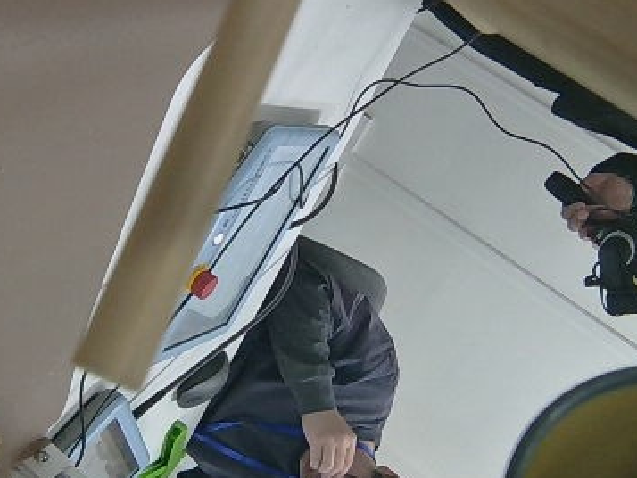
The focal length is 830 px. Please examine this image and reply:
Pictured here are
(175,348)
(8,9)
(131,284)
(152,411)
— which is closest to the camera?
(131,284)

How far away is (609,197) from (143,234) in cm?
119.2

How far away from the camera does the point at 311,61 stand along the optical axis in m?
0.84

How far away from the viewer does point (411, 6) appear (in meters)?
1.02

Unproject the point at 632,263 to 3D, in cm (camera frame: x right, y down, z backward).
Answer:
(37.2, 2.9, -101.5)

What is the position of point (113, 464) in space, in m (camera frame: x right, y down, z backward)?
(-0.254, 0.280, -1.010)

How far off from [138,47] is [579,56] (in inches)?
10.44

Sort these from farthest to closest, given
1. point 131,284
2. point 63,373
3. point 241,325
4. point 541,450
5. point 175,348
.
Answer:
point 241,325 → point 175,348 → point 63,373 → point 541,450 → point 131,284

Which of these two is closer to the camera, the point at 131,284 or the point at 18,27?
the point at 131,284

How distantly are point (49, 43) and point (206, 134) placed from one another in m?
0.21

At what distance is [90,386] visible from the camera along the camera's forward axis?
0.87 meters

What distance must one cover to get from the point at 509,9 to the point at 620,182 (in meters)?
1.18

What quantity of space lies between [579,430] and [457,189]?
2.33m

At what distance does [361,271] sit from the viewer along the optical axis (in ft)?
5.10

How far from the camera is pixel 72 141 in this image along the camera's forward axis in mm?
352

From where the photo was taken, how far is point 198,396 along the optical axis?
1.22 meters

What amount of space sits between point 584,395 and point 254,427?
1.36m

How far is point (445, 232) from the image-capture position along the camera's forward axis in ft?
8.12

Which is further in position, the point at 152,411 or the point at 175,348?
the point at 152,411

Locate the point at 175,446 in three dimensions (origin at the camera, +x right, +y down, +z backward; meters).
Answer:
(-0.231, 0.338, -1.331)

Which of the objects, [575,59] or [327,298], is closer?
[575,59]

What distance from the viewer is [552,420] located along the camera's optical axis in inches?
5.39

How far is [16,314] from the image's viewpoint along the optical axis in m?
0.40
